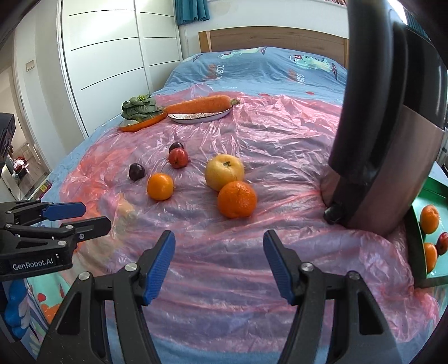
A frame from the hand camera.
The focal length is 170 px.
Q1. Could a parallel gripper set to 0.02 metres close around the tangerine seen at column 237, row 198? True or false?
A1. False

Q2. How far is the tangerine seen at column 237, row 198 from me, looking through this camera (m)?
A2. 0.184 metres

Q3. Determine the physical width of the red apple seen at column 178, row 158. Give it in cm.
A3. 3.3 centimetres

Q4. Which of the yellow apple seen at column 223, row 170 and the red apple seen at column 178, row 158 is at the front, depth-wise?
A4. The yellow apple

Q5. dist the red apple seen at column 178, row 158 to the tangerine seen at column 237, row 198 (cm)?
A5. 13.0 centimetres

